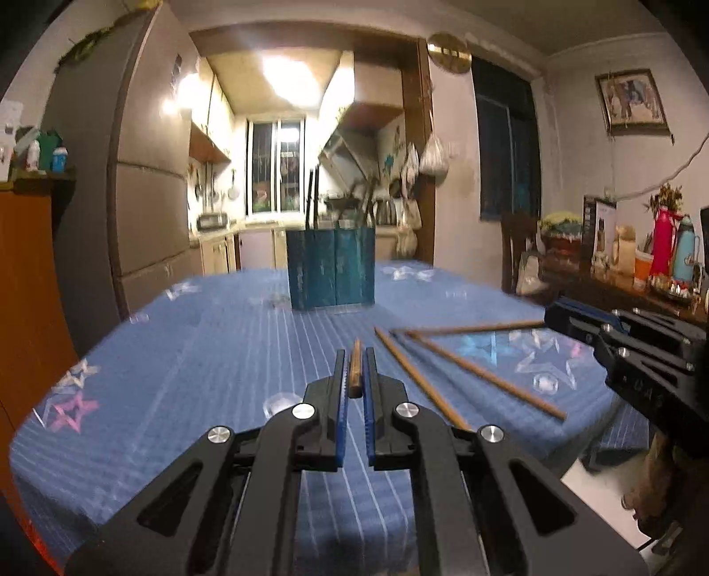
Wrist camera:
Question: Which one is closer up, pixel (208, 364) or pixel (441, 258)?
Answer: pixel (208, 364)

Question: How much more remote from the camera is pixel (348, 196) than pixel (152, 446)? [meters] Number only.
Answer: 2.068

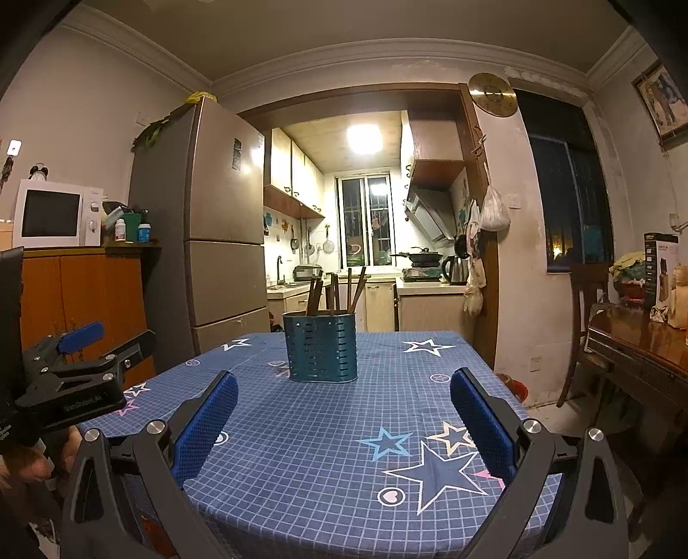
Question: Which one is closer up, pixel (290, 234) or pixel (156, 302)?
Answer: pixel (156, 302)

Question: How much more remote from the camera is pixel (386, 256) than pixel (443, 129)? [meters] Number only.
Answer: 2.181

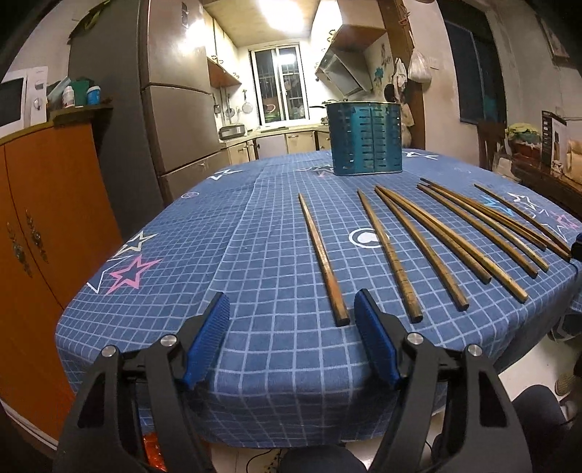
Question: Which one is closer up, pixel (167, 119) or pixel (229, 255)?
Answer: pixel (229, 255)

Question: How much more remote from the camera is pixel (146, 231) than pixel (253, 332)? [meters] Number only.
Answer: 0.179

